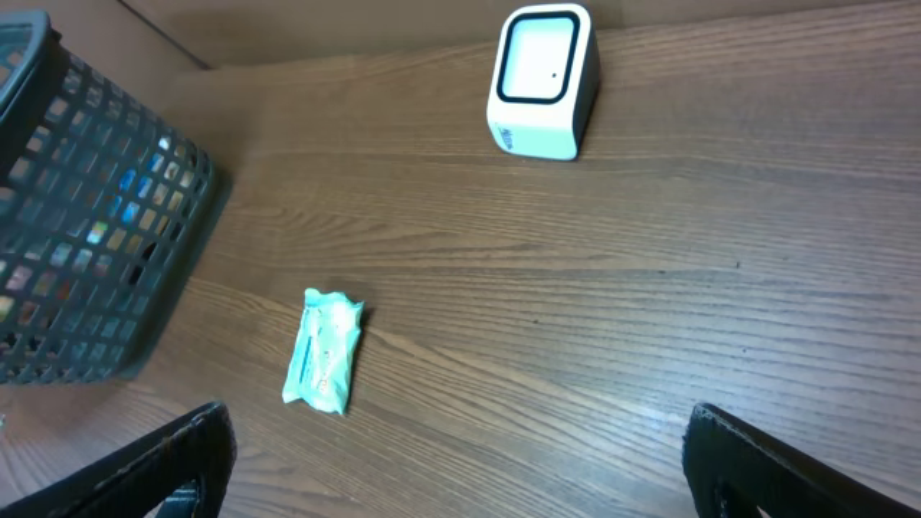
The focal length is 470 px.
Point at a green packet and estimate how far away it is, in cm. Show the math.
Position in the image: (318, 382)
Opposite edges: (312, 405), (339, 292)
Size in the image = sqrt((339 - 312)^2 + (405 - 292)^2) = 116 px
Actual size: about 12.2 cm
Distance = focal length * actual size / size in the image = 470 * 12.2 / 116 = 49.4 cm
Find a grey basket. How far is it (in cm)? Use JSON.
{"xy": [110, 186], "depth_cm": 55.6}
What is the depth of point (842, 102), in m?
0.376
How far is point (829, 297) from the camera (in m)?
0.337
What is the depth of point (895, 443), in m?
0.296
